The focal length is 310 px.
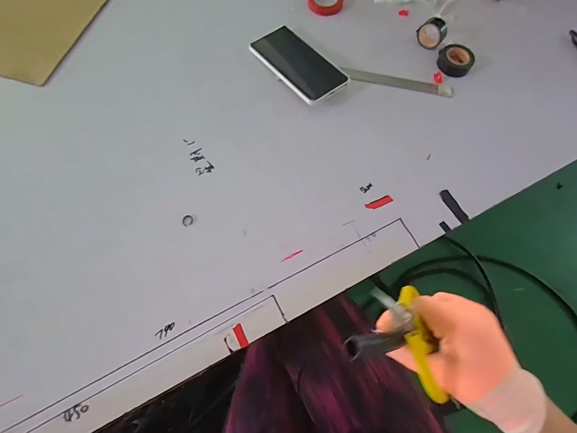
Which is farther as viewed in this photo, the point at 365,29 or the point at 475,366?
the point at 365,29

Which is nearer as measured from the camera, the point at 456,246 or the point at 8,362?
the point at 8,362

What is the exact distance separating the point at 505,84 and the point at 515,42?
0.266ft

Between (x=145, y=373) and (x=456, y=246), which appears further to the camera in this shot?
(x=456, y=246)

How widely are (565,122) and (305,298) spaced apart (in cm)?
64.9

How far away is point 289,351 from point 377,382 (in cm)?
11.9

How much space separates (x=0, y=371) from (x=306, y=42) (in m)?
0.80

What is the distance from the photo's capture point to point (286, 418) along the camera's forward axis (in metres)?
0.42

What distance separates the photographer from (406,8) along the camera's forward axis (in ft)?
1.80

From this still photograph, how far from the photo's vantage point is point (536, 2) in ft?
1.93

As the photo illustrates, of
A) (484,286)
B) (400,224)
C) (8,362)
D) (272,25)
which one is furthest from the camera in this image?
(484,286)

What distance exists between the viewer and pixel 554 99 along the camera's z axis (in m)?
0.61

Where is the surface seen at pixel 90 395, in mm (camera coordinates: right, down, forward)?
(-189, 170, 296)

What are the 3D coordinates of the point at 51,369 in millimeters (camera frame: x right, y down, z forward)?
(-488, 314, 643)

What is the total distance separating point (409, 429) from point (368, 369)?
0.257ft

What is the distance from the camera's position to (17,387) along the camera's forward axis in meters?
0.58

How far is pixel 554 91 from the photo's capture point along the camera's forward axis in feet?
1.98

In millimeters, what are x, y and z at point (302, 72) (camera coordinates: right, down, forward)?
(22, -218, 474)

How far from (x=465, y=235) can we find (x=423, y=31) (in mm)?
1148

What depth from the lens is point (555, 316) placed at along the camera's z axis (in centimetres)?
100.1

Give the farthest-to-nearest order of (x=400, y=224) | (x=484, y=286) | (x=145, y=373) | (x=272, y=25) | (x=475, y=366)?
(x=484, y=286) > (x=272, y=25) > (x=400, y=224) > (x=145, y=373) > (x=475, y=366)

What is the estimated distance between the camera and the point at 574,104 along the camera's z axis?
1.933 feet

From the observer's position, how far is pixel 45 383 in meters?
0.62
